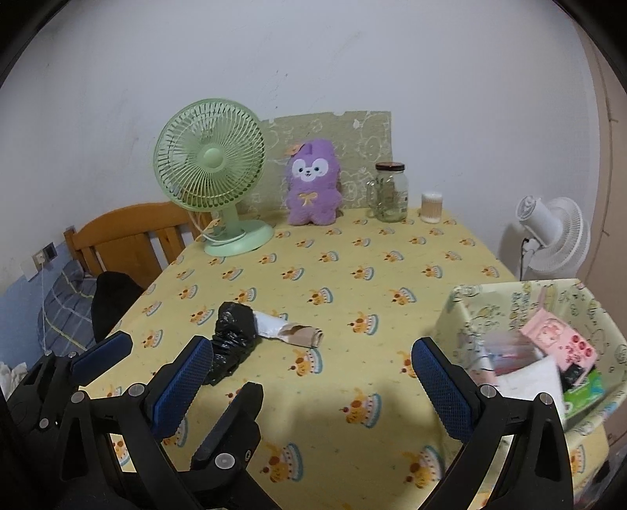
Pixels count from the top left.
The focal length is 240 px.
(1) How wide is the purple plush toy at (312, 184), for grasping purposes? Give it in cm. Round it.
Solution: roughly 12 cm
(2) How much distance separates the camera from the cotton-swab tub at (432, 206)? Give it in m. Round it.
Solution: roughly 0.52 m
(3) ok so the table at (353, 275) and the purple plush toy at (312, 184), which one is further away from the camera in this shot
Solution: the purple plush toy
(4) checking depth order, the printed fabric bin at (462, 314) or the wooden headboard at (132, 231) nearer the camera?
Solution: the printed fabric bin
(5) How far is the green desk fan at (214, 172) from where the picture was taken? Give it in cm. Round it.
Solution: roughly 37 cm
